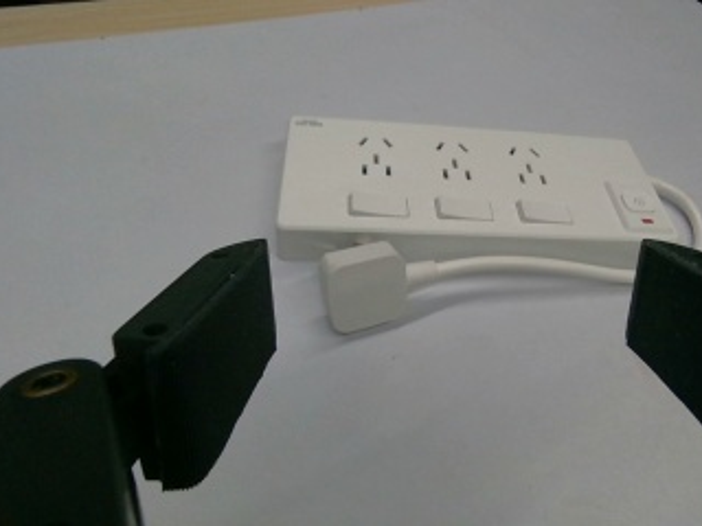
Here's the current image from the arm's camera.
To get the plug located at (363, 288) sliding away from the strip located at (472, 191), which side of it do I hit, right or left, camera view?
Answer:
right
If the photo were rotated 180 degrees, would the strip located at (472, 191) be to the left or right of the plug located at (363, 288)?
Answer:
left
